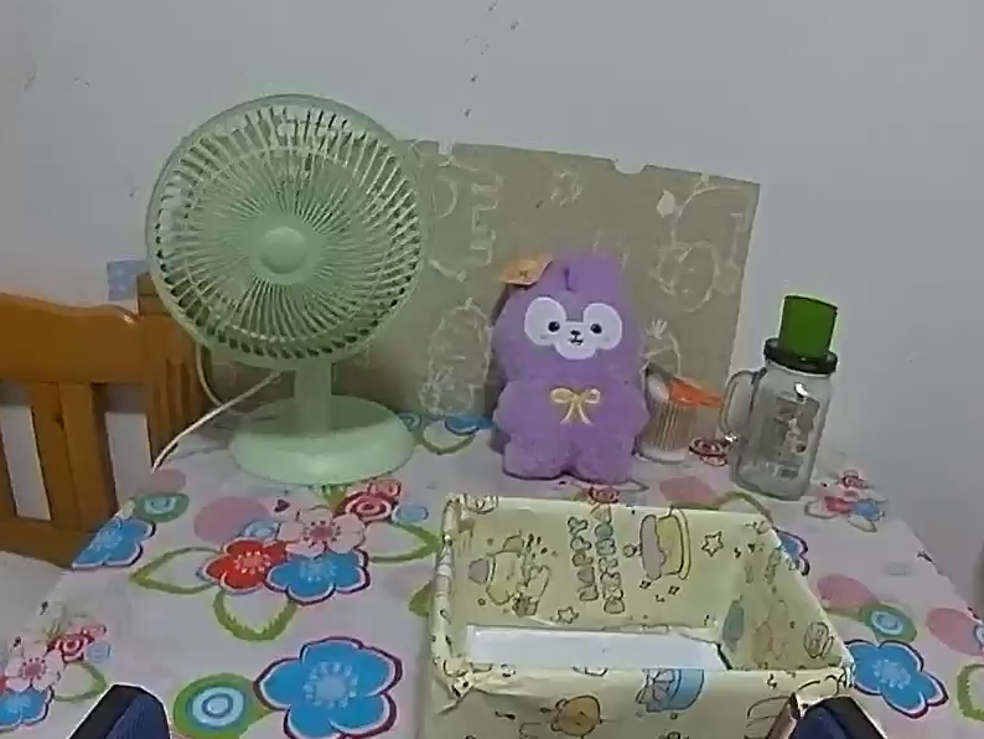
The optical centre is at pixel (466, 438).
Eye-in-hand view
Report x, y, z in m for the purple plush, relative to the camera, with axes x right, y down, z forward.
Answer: (0.077, -0.121, 0.679)
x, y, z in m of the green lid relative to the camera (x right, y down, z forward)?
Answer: (0.291, -0.141, 0.630)
